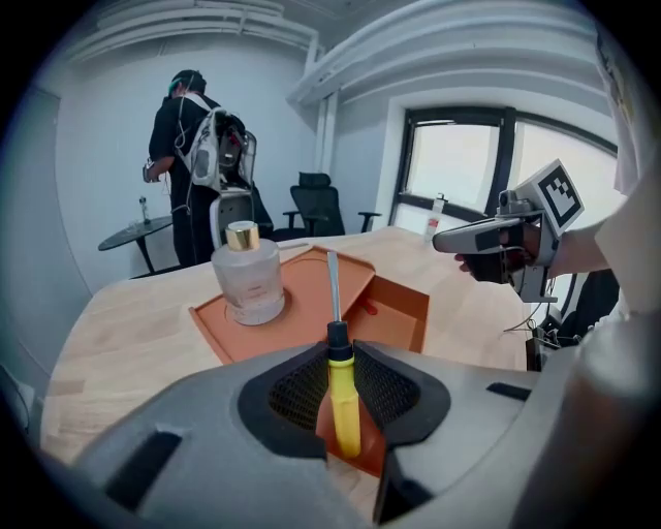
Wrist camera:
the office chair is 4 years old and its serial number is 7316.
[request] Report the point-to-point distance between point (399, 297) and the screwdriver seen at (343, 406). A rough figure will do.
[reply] 8 inches
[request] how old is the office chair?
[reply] the office chair is 4 years old.
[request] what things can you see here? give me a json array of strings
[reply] ["screwdriver", "gripper", "bottle", "tray", "wooden table", "office chair", "round side table", "person", "backpack", "window", "pipes", "handheld device with a square marker"]
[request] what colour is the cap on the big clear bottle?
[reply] gold
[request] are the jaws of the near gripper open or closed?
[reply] closed on something
